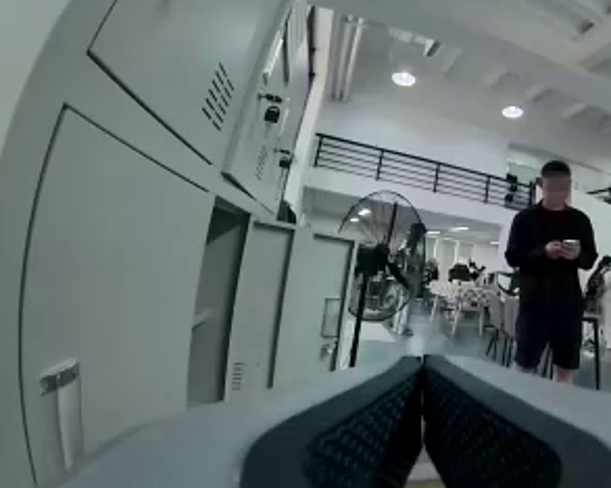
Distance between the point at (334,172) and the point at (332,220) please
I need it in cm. 102
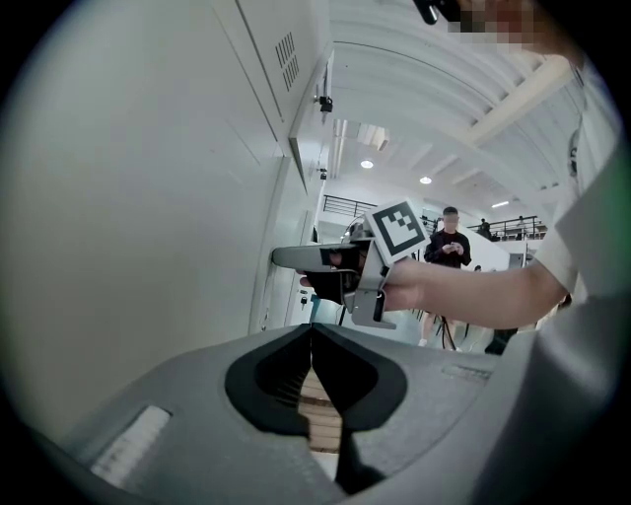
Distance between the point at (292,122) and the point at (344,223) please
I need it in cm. 644
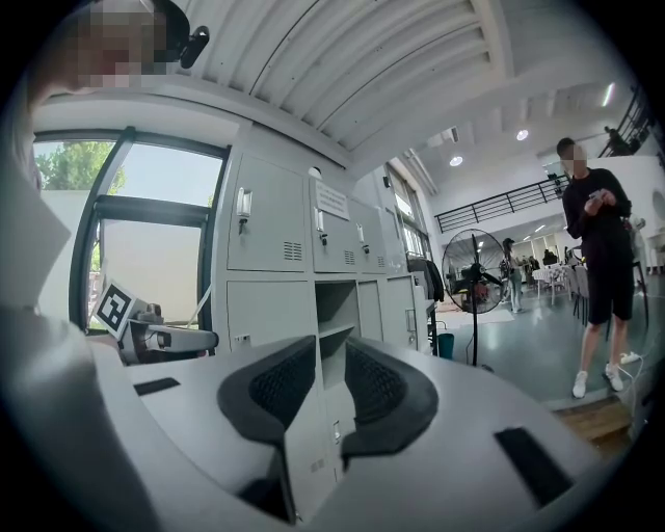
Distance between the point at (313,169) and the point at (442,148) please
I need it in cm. 544
